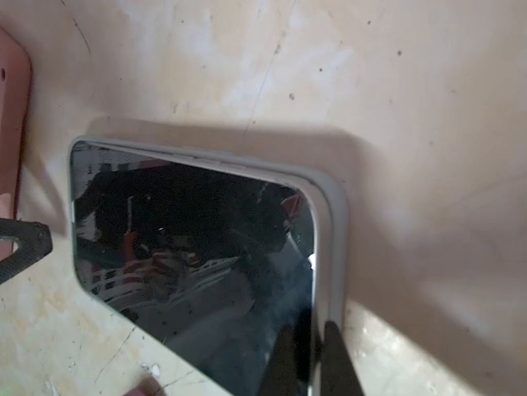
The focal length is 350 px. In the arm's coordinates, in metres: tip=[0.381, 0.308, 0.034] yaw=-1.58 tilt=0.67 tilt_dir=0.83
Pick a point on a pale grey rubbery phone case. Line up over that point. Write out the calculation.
Pale grey rubbery phone case: pixel (332, 232)
Going straight down, the gripper lands at: (333, 313)
Offset right in the picture ~ 0.004 m
Offset up in the picture ~ 0.027 m
Picture right, in the arm's axes = (cos(yaw), sin(yaw)) = (cos(-1.58), sin(-1.58)) = (-0.009, -1.000)
Picture up, in the arm's axes = (-sin(yaw), cos(yaw)) = (1.000, -0.009)
Move = offset right * picture right + offset up * picture up = 0.004 * (-0.009, -1.000) + 0.027 * (1.000, -0.009) = (0.027, -0.004) m
New position = tip + move = (0.381, 0.308) + (0.027, -0.004) = (0.408, 0.304) m
Distance to move = sqrt(0.027**2 + (-0.004)**2) = 0.027 m
Lined up before moving (within 0.02 m)? 0.027 >= 0.02, so no
